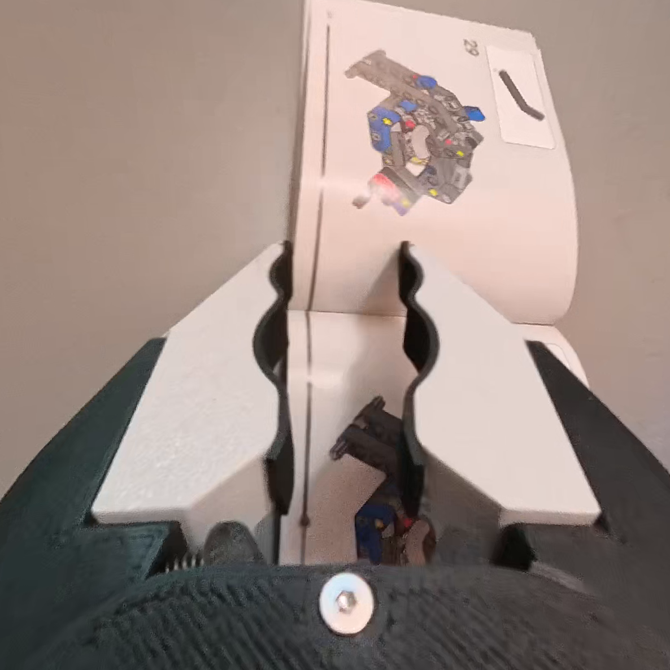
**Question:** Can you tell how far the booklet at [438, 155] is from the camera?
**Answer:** It's 16.0 cm away.

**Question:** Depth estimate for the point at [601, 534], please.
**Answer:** 6.3 cm.

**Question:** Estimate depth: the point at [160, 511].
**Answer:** Estimated at 6.6 cm.

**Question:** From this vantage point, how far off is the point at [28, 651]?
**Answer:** Depth: 5.4 cm.

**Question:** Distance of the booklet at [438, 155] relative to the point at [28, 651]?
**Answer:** The distance is about 16.2 cm.

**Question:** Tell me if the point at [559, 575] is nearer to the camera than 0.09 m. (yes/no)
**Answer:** Yes.

